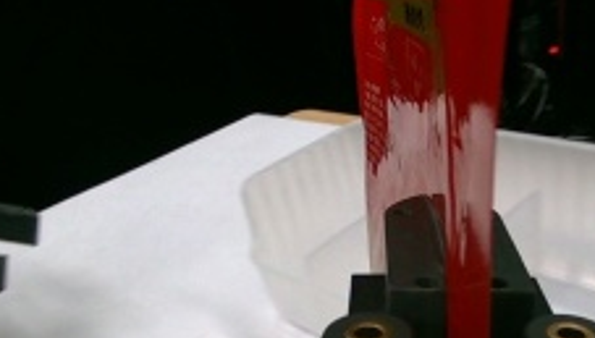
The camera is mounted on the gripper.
Operator: Seen from the camera, which is farther off, the spot at pixel [116, 116] or the spot at pixel [522, 142]?
Robot: spot at pixel [116, 116]
Operator: From this vantage point, how far off is the spot at pixel [538, 121] in cm?
Robot: 193.8
Operator: what is distance of the spot at pixel [258, 166] to the camera
Give it in cm.
Robot: 62.9
Operator: Where along the depth axis is the spot at pixel [551, 184], counting from the camera in cm?
Robot: 32.8
Operator: From where the camera stands, is the spot at pixel [583, 166] or the spot at pixel [318, 69] closer?
Robot: spot at pixel [583, 166]
Operator: I'm wondering how far the spot at pixel [116, 116] is from the spot at pixel [583, 166]. Give it in cm.
Robot: 110.1
Operator: How far does the spot at pixel [522, 142] sit from the spot at pixel [258, 166] in cm?
Robot: 34.3
